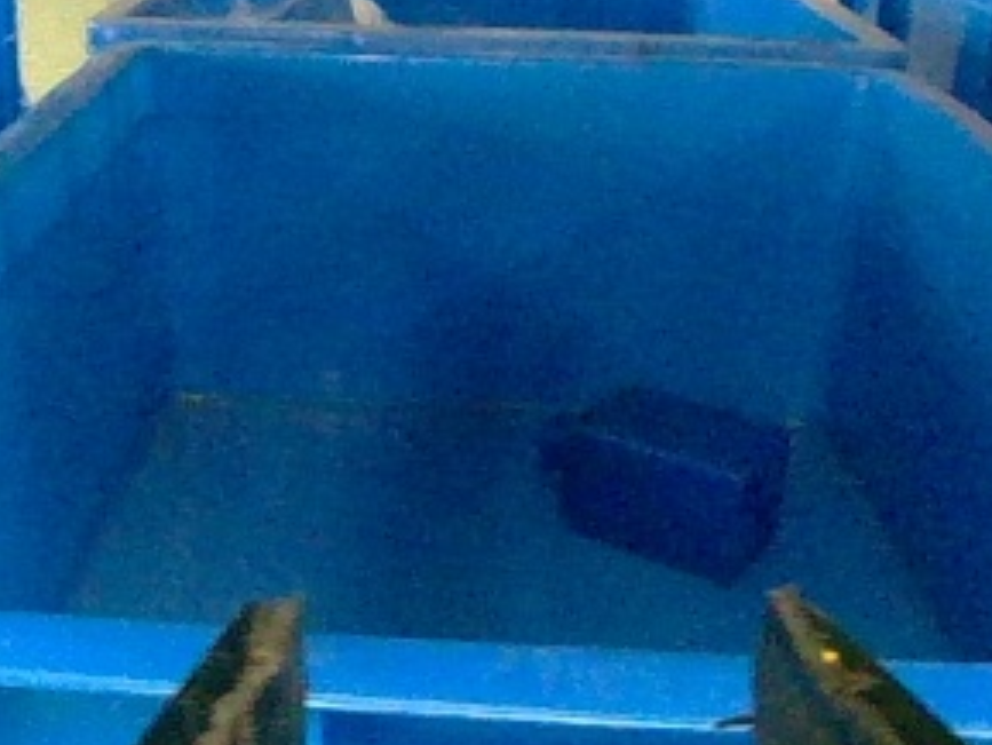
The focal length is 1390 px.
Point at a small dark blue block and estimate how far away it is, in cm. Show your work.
Location: (671, 475)
Edge pixels: (544, 442), (781, 514)
Span in the image = √((781 - 544)² + (514 - 442)²) = 248 px
True span ≈ 9.0 cm
Distance = focal length · true span / span in the image = 1390 · 9.0 / 248 = 50.4 cm
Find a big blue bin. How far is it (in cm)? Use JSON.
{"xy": [413, 678], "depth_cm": 17.2}
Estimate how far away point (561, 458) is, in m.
0.53
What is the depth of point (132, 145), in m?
0.54
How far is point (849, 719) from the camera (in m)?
0.08
